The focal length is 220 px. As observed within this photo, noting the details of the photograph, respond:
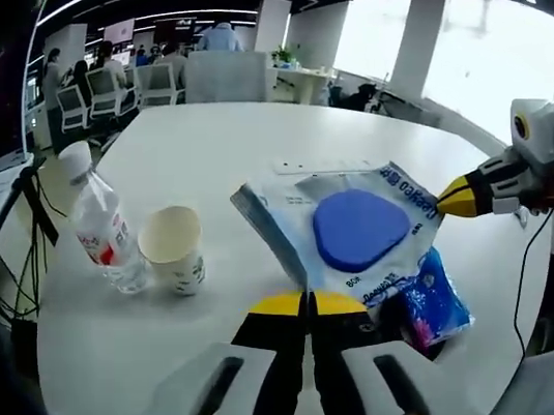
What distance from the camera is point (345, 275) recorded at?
14.4 centimetres

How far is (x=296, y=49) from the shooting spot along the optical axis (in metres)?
4.694

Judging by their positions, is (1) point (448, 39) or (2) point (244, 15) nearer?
(1) point (448, 39)

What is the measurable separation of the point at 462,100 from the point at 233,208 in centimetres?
272.7

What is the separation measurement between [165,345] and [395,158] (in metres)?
0.711

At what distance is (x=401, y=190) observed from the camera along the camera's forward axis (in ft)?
0.723

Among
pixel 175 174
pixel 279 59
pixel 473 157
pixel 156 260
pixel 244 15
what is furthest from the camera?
pixel 244 15

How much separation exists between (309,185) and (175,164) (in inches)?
13.73

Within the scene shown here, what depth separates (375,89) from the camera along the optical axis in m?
2.129

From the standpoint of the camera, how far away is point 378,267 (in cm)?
15.2

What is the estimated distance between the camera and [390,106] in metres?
2.274

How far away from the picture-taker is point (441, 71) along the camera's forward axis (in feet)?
5.592

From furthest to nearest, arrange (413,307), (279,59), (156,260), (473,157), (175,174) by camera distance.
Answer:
(279,59) > (473,157) > (175,174) > (413,307) > (156,260)

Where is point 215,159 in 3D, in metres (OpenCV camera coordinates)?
(-0.135, -0.103, 0.462)

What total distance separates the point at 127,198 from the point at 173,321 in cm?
25.1

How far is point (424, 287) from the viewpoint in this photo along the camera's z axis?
220 mm

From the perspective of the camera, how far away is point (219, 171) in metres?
0.429

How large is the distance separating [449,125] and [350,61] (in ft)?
7.636

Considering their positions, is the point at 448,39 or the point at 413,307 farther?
the point at 448,39

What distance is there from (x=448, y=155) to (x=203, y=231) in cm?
106.2

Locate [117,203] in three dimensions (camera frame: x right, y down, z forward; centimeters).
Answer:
(-15.0, -0.2, 16.6)

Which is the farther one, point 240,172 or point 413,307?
point 240,172

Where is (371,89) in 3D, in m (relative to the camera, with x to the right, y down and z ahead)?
(1.083, -1.395, 2.141)
